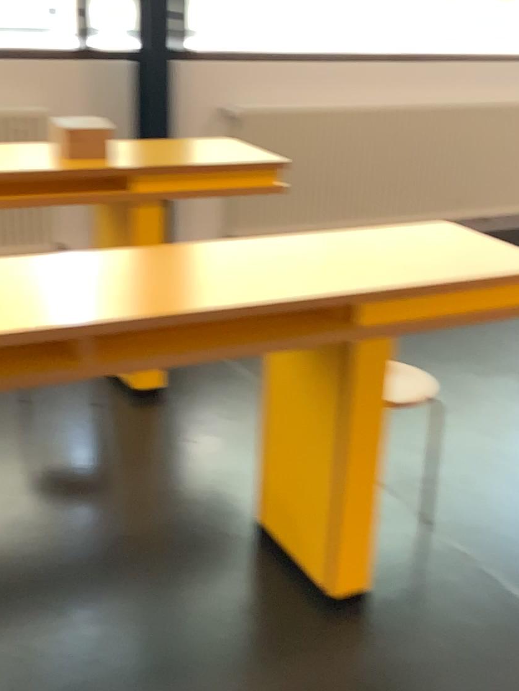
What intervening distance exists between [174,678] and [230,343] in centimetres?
82

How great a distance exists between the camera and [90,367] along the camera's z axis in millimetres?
1994

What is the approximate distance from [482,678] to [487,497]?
935 millimetres

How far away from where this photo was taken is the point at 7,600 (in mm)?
2547

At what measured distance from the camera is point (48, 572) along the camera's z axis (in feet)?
8.79

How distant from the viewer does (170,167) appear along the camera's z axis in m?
3.67

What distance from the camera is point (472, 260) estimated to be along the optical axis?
8.39ft

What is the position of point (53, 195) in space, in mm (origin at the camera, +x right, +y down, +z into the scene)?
(-684, -499, 3316)

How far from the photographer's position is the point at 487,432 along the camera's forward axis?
3.66 meters

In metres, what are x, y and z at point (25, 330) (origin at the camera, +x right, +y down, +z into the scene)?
(-0.46, -0.03, 1.95)

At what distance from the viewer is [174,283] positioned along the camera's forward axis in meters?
2.23

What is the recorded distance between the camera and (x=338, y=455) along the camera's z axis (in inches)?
100

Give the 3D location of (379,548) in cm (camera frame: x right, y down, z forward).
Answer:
(34, 57, 275)

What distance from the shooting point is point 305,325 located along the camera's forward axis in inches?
85.8
